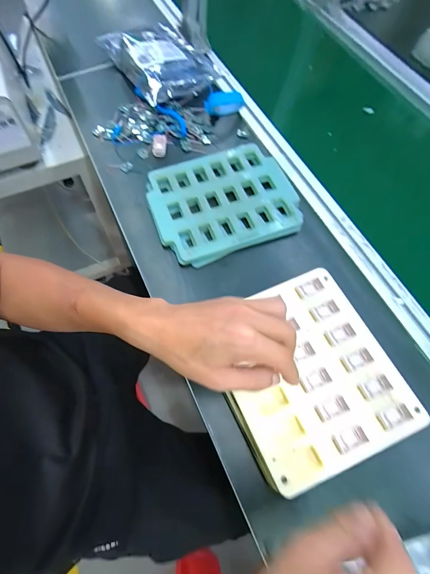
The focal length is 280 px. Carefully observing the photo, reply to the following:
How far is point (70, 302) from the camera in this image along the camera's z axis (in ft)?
0.877

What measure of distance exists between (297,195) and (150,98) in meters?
0.333

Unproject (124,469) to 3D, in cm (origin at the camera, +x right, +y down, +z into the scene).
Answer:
(-15.4, 30.6, 44.1)

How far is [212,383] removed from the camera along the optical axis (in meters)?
0.235

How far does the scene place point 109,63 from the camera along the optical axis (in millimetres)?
588

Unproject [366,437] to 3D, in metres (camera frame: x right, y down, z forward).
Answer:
(0.150, 0.154, 0.304)

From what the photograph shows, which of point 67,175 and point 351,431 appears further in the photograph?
point 67,175

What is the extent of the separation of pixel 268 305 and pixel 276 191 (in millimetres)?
282

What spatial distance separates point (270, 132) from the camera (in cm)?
57.1

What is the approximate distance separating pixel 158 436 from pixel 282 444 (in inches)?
10.74

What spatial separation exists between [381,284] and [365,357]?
149 millimetres

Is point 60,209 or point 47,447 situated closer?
point 47,447

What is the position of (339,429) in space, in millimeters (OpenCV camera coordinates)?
(127, 150, 307)

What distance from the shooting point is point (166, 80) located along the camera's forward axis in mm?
544

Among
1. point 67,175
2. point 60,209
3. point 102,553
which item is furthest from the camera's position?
point 60,209

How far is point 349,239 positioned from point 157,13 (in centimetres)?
76.4

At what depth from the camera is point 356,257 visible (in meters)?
0.455

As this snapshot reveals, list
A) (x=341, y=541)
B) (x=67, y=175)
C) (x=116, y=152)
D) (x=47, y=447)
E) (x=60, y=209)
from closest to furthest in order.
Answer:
(x=341, y=541) → (x=47, y=447) → (x=116, y=152) → (x=67, y=175) → (x=60, y=209)

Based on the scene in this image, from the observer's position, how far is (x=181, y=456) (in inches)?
18.60

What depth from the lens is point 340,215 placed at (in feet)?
1.585

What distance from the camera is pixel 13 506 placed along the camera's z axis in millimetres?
229

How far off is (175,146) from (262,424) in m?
0.473

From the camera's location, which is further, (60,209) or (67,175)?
(60,209)
